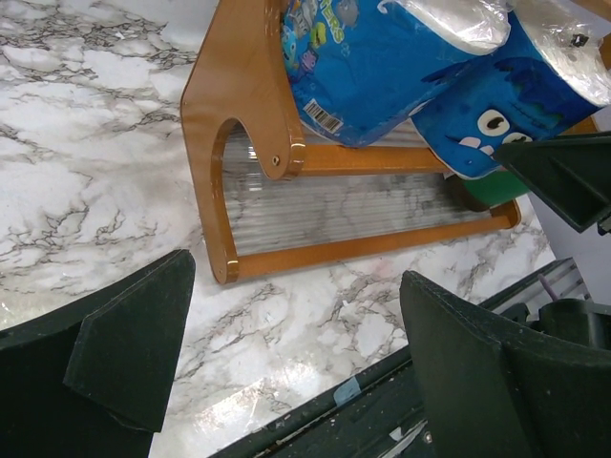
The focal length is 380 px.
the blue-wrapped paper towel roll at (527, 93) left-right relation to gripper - Right.
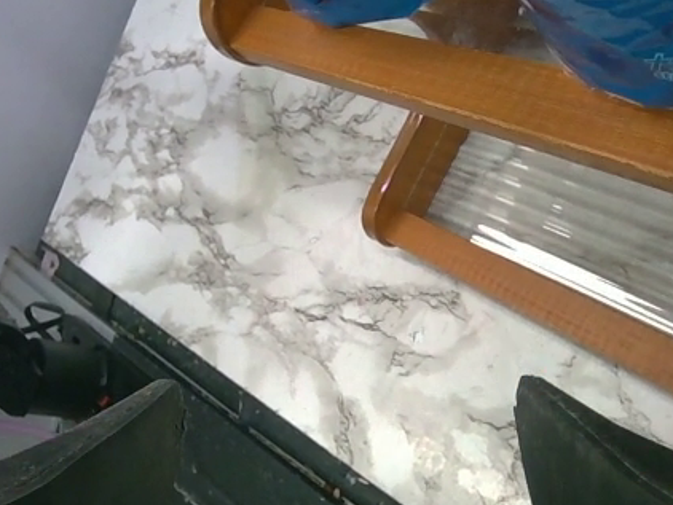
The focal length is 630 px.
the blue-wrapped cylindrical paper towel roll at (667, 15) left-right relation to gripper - Right.
